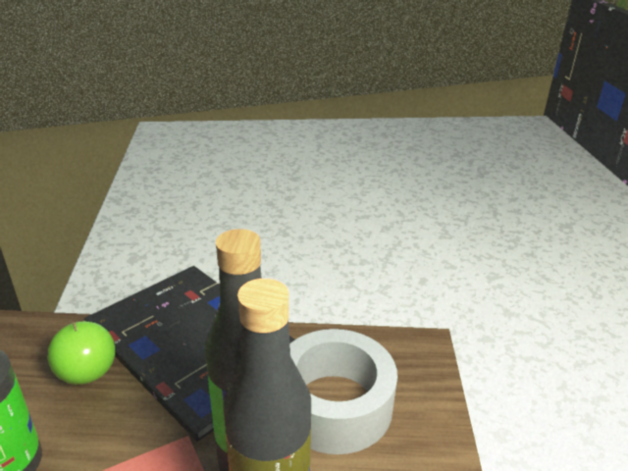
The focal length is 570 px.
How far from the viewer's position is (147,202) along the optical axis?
893 mm

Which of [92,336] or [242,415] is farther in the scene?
[92,336]

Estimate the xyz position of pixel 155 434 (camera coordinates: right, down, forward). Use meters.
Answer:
(-0.147, 0.184, 0.531)

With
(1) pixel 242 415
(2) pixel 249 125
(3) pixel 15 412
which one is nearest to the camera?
(1) pixel 242 415

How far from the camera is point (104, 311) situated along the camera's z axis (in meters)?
0.655

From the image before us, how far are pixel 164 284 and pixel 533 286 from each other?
18.23 inches

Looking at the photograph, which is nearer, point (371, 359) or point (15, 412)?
point (15, 412)

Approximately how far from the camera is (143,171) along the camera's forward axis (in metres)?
0.984

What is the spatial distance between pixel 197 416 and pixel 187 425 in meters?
0.012

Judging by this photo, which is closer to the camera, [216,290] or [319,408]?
[319,408]

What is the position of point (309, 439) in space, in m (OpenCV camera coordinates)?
(-0.003, 0.141, 0.398)

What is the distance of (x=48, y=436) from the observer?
0.527 m

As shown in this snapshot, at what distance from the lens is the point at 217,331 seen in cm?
41.3

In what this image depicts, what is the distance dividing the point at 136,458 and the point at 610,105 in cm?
94.6

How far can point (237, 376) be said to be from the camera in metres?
0.367

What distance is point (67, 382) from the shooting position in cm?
56.2

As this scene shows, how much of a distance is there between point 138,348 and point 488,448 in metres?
0.361

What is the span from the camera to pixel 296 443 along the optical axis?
14.94 inches

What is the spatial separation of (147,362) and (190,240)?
24.8 centimetres

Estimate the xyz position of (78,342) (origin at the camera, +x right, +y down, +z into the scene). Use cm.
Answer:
(-22.6, 10.3, 55.1)

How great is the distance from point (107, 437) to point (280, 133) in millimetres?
728

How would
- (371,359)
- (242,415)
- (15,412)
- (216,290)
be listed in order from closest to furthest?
(242,415) < (15,412) < (371,359) < (216,290)

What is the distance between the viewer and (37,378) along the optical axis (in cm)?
58.5
